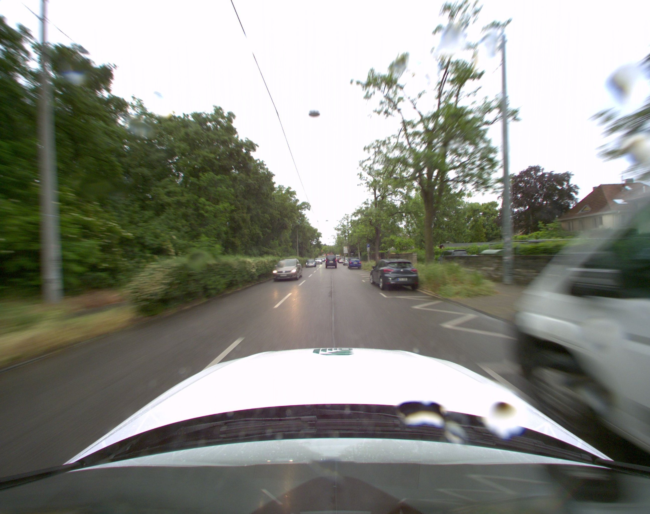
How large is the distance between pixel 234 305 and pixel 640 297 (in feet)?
28.3

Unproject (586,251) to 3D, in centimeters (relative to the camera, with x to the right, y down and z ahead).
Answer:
(218, -4, 206)

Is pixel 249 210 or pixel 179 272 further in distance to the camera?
pixel 249 210

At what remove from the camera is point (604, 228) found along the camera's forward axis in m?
1.85

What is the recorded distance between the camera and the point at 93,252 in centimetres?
1071

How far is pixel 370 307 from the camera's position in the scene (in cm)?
740

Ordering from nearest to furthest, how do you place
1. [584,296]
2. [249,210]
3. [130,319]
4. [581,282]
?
[581,282] < [584,296] < [130,319] < [249,210]

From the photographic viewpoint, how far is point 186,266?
830 cm

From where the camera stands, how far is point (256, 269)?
52.3ft

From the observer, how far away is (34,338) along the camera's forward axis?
14.7ft

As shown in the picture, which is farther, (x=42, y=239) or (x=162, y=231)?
(x=162, y=231)

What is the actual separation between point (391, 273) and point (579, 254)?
29.8 ft

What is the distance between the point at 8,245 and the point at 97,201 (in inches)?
243

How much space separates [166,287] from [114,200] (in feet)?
54.6

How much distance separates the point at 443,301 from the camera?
902 centimetres

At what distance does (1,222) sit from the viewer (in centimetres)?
953

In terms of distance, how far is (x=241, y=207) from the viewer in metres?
33.0

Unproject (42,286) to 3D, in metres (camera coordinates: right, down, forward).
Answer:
(-11.73, 1.23, 9.94)

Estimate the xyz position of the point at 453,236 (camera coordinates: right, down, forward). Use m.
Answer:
(21.15, -3.17, 41.38)

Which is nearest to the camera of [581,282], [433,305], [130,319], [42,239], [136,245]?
[581,282]

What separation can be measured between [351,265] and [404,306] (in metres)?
24.2

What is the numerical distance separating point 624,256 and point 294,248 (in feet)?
260

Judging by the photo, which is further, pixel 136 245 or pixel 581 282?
pixel 136 245
